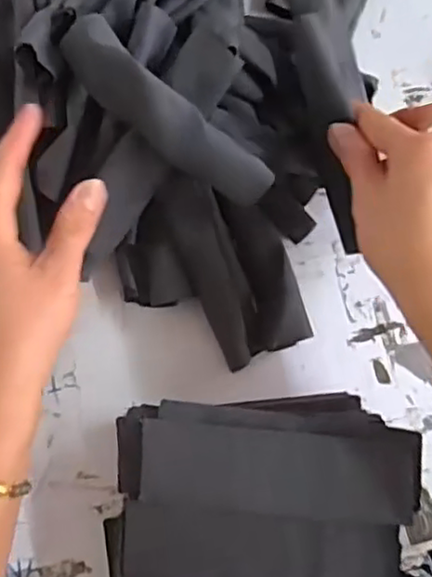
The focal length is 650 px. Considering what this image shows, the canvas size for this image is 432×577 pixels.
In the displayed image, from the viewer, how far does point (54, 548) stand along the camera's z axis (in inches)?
16.66

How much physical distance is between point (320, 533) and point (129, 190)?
227 millimetres

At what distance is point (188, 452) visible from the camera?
0.38m

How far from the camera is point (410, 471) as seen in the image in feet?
1.22

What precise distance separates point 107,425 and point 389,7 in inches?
15.06

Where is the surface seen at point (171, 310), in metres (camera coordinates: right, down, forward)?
(-0.031, 0.015, 0.450)

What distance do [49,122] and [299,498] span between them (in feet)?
0.88

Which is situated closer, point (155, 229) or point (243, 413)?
point (243, 413)

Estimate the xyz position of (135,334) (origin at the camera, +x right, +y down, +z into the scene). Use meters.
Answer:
(-0.055, 0.030, 0.448)

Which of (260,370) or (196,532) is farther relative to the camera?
(260,370)

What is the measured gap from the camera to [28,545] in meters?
0.42

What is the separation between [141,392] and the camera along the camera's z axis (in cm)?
44.5

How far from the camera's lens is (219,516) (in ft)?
1.23

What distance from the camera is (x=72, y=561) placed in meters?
0.42

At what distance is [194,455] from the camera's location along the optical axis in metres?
0.38

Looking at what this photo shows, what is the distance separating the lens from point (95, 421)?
439mm

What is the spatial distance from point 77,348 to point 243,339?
11.3 centimetres

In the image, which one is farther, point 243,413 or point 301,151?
point 301,151

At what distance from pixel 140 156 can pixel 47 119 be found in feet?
0.21

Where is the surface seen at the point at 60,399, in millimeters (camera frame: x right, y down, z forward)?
(-103, 73, 439)

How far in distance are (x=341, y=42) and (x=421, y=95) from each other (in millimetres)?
88
